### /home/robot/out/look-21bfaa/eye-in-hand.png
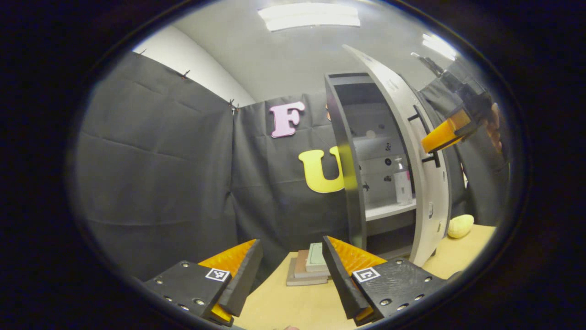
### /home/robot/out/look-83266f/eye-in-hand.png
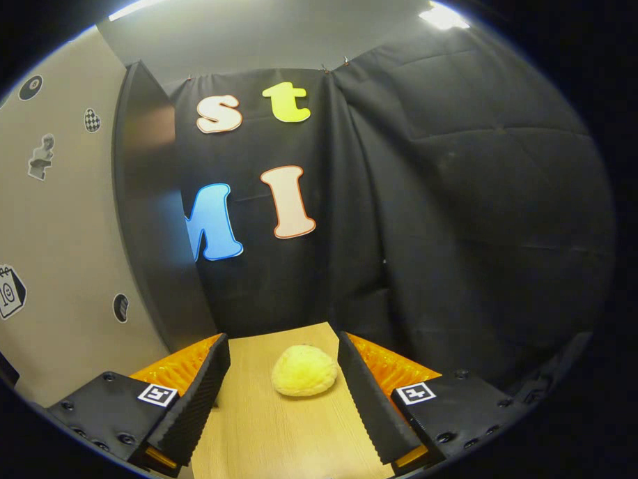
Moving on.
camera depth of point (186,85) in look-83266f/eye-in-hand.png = 681 millimeters
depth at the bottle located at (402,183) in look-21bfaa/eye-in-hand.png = 428 millimeters
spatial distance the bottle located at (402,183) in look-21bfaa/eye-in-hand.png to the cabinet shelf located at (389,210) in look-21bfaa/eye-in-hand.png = 123 millimeters
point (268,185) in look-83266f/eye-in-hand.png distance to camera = 845 millimeters
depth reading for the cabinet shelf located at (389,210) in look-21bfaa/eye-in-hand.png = 431 millimeters
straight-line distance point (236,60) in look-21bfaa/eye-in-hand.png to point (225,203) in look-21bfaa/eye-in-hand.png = 2318 millimeters
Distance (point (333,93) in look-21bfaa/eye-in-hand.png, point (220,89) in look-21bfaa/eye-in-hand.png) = 1825 millimeters
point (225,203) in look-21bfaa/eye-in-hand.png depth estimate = 941 millimeters
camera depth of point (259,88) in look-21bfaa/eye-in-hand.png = 2481 millimeters
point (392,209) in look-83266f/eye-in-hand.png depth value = 816 millimeters
